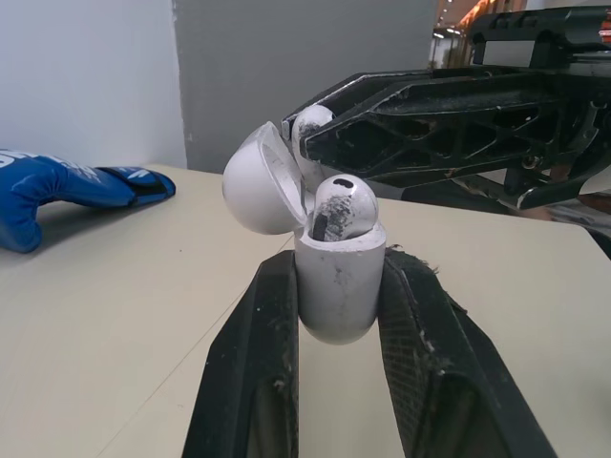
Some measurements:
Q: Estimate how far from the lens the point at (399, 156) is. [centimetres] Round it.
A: 9cm
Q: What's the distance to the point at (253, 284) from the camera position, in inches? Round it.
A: 3in
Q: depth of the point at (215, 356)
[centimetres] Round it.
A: 6cm
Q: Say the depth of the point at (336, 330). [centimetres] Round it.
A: 8cm
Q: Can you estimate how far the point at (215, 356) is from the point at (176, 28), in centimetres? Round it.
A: 83cm
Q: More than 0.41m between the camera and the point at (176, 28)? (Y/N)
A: Y
